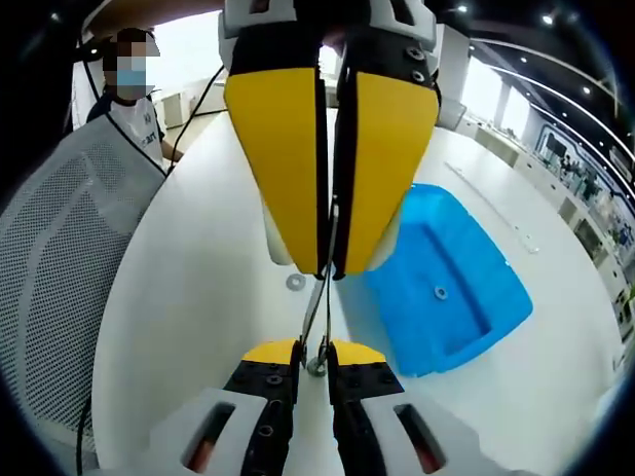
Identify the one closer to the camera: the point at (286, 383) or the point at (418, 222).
the point at (286, 383)
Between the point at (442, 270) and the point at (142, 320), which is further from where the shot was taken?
the point at (442, 270)
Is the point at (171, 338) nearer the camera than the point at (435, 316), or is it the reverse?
the point at (171, 338)
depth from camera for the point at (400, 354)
0.125 metres
